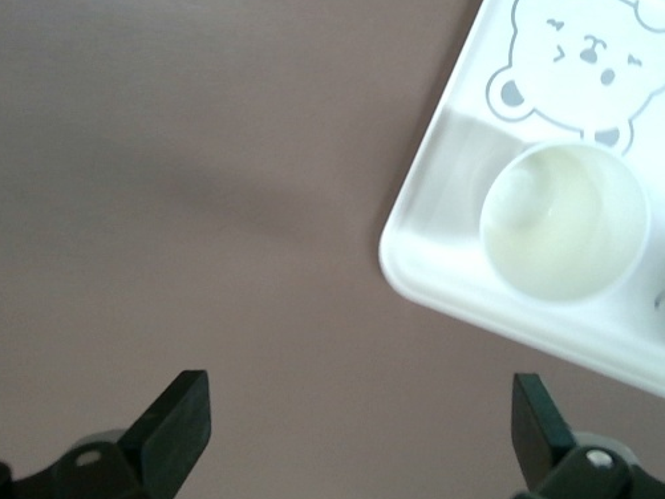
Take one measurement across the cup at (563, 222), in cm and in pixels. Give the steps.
Physical size ≈ 8.7 cm
Opposite edges: (519, 157), (607, 288)
Apparent size = sqrt((607 - 519)^2 + (288 - 157)^2) = 158 px
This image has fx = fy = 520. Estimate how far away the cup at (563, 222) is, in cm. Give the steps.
Distance = focal length * physical size / apparent size = 520 * 8.7 / 158 = 28.6 cm
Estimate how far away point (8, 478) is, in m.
0.10
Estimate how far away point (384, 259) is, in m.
0.30
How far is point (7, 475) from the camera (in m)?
0.10
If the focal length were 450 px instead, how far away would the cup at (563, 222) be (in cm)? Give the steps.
Distance = focal length * physical size / apparent size = 450 * 8.7 / 158 = 24.8 cm
